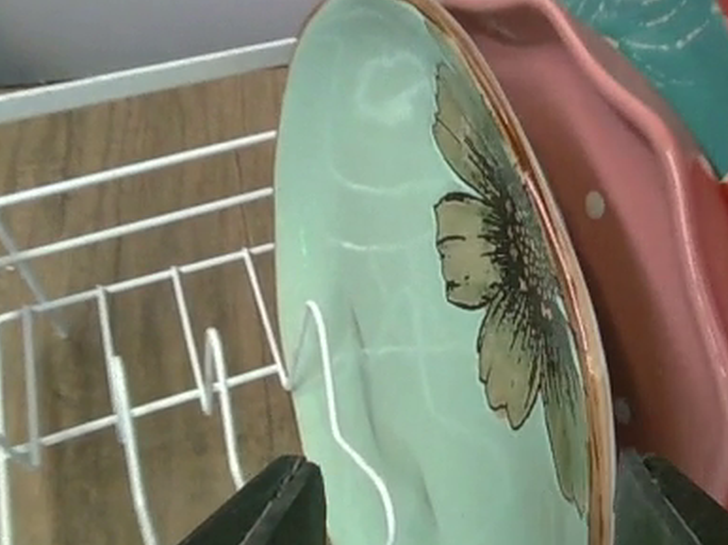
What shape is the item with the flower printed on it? It is round, though it looks like an oval from this angle.
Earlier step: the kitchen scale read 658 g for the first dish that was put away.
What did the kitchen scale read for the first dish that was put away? 658 g
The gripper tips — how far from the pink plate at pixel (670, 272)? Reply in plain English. The Euclidean distance from the gripper fingertips to the pink plate at pixel (670, 272) is 6 centimeters.
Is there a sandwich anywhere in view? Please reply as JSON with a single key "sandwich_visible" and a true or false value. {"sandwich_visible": false}
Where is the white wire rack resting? The white wire rack is on a brown wooden-looking surface.
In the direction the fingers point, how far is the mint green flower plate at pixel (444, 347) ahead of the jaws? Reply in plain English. Ignoring sideways offset, the mint green flower plate at pixel (444, 347) is ahead of the fingertips along the approach axis by 9 centimeters.
